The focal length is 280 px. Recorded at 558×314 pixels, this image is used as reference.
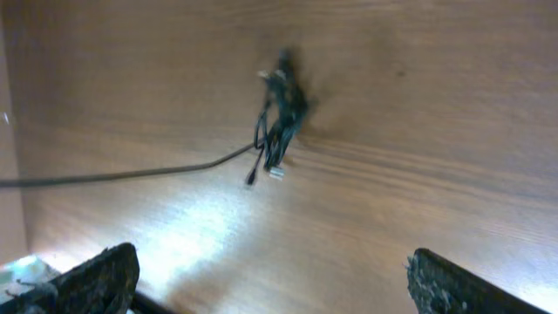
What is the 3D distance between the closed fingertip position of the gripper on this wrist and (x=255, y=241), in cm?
30.7

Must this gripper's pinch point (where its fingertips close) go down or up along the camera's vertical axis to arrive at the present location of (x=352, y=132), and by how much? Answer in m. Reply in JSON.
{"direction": "up", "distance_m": 0.061}

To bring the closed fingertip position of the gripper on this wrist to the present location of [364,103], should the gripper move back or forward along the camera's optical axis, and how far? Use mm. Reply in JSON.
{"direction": "forward", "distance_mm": 199}

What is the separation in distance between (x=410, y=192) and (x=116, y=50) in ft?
1.68

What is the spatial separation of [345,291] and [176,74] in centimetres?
37.5

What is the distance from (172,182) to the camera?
18.06 inches

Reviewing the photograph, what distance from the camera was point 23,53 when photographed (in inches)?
26.14

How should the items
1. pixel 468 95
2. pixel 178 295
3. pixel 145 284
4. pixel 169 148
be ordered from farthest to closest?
pixel 145 284, pixel 178 295, pixel 169 148, pixel 468 95

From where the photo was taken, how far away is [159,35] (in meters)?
0.43

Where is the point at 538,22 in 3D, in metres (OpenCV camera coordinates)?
(0.206, -0.105, 0.221)

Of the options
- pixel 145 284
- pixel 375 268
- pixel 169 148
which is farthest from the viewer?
pixel 145 284

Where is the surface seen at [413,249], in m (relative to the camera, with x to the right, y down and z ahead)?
(0.140, 0.094, 0.287)

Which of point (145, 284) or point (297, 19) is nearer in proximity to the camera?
point (297, 19)

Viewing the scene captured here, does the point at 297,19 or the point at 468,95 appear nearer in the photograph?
the point at 468,95

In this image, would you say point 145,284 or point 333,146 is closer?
point 333,146

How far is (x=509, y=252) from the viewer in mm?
248

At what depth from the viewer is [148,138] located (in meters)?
0.47

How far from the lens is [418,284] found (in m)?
0.09

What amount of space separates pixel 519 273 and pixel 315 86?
25.8 cm

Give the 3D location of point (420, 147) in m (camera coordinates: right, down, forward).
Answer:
(0.140, -0.008, 0.273)

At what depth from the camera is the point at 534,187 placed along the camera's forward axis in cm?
23.4

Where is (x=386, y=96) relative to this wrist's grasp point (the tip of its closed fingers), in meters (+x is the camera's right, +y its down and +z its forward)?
(0.110, -0.095, 0.187)

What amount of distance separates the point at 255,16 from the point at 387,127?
20.6 cm

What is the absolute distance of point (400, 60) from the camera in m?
0.27

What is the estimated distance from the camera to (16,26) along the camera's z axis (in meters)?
0.66

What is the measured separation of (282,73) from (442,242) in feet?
0.81

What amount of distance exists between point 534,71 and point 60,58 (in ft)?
2.50
